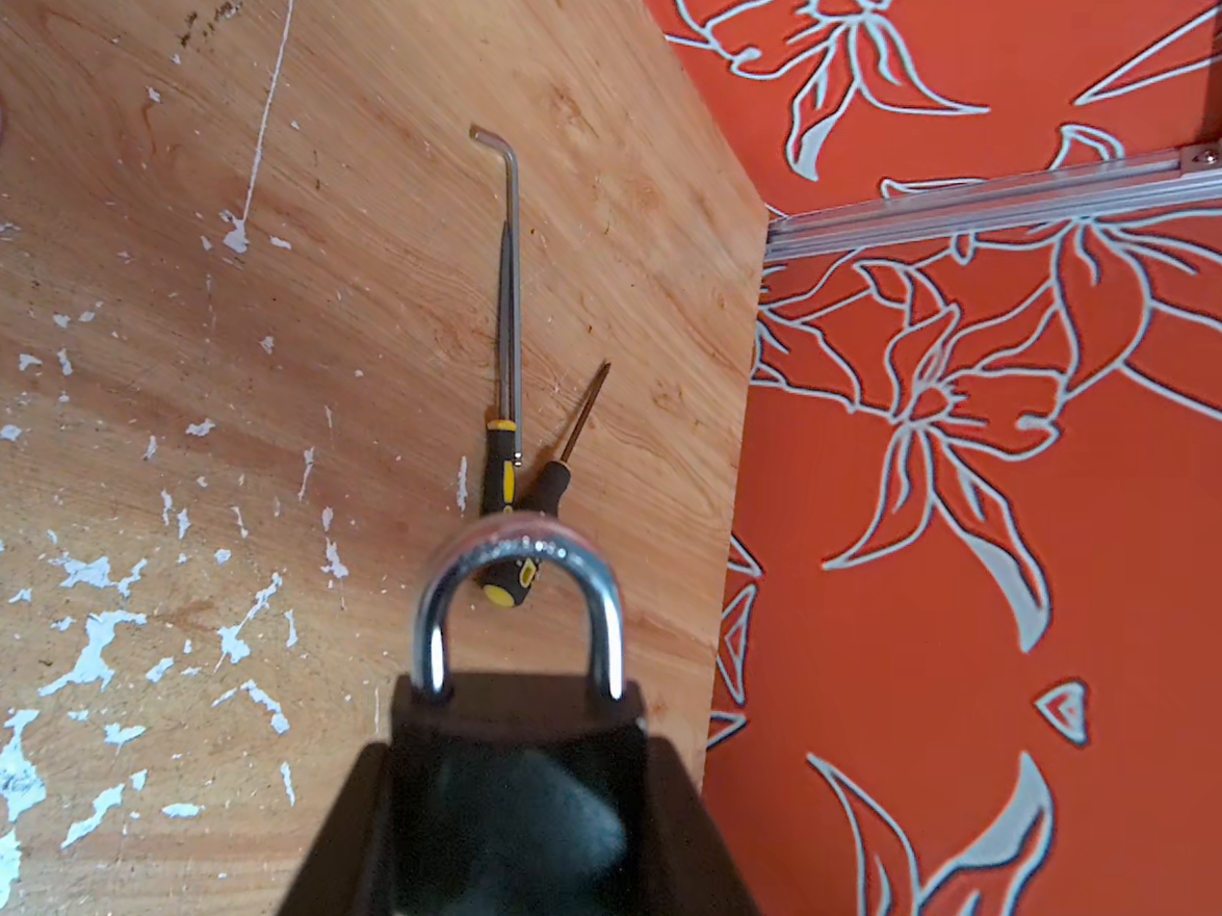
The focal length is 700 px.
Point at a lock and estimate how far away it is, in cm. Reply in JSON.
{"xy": [517, 755], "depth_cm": 8.2}
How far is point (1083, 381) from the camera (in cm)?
62.1
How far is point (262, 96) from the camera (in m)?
0.31
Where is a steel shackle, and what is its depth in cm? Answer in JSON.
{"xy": [517, 534], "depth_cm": 8.3}
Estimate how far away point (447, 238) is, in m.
0.40
